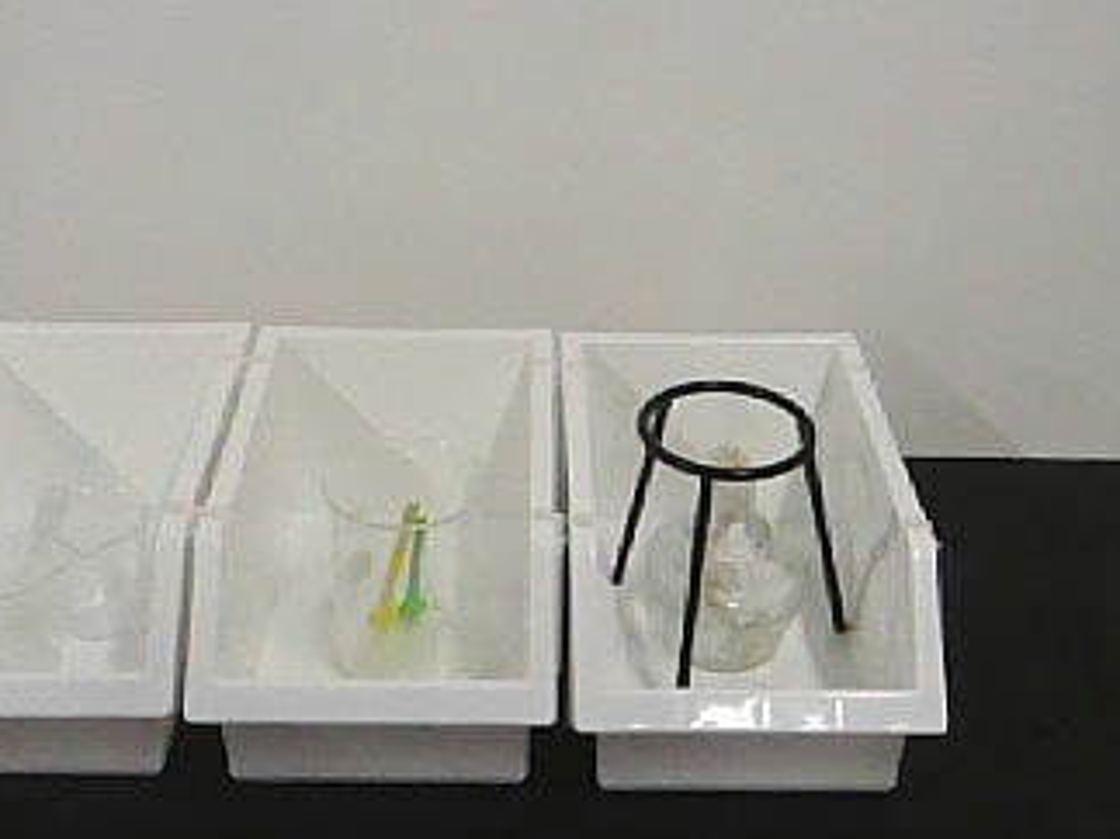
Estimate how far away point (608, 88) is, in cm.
90.2
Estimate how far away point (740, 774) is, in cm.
73.8
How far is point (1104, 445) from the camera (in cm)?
98.8
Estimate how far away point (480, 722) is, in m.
0.716
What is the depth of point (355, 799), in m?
0.744
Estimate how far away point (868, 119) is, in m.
0.902
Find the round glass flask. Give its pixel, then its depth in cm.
(726, 608), 82.0 cm
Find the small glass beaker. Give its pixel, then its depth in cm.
(74, 584), 85.9 cm
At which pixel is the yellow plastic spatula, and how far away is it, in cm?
(386, 615), 82.4 cm
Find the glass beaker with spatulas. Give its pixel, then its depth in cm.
(400, 577), 81.7 cm
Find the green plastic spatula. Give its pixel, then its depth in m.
(414, 604), 0.822 m
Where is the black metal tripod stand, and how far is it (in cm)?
(795, 462), 90.0 cm
